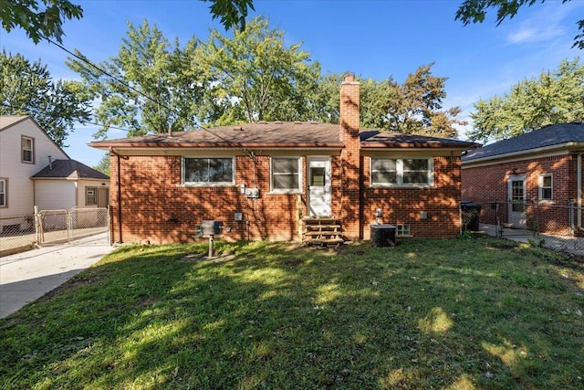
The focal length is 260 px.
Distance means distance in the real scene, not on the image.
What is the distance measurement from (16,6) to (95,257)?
6.49 m

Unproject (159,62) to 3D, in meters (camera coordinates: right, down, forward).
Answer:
(-11.63, -11.59, 22.98)

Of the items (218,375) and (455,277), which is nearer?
(218,375)

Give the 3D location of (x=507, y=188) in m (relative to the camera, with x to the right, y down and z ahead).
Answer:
(9.83, -0.29, 11.95)

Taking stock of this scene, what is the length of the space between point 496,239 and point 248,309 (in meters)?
8.74

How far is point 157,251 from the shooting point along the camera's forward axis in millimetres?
7691

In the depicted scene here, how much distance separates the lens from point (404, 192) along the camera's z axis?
9.03 metres

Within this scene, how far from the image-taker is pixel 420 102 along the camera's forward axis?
2505 cm

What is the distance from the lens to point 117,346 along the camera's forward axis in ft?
9.80

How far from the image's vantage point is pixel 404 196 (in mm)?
9039

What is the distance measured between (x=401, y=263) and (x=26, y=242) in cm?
1190

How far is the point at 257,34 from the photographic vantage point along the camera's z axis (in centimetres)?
2169

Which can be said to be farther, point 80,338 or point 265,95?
point 265,95

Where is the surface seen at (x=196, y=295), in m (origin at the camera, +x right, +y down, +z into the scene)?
(-1.61, 1.69, 4.43)

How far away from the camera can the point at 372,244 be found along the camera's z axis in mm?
8016

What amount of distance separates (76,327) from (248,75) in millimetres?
21935

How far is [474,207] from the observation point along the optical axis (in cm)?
953

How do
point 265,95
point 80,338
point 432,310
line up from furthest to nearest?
point 265,95
point 432,310
point 80,338

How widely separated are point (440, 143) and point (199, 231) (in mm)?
8443

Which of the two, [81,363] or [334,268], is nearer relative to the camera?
[81,363]

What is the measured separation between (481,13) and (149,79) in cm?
2636

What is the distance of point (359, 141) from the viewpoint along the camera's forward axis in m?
8.86

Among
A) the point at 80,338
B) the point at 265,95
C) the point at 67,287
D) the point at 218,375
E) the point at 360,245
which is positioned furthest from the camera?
the point at 265,95
